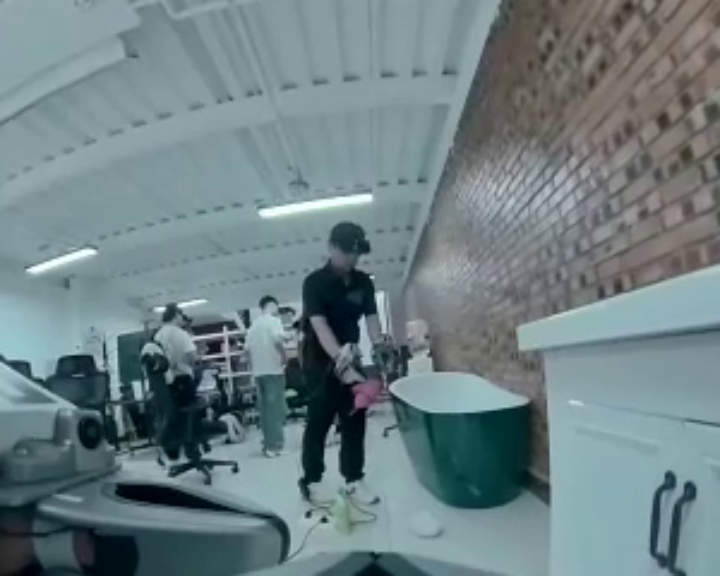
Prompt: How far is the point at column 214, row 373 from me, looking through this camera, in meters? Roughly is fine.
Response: ~4.50m

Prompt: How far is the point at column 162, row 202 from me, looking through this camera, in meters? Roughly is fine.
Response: ~3.79m

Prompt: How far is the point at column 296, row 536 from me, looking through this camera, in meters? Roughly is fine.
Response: ~1.50m

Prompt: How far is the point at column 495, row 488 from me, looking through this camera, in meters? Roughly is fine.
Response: ~1.58m

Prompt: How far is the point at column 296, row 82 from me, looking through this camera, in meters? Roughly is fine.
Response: ~2.69m

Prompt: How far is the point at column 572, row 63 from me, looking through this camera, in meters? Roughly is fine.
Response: ~1.15m

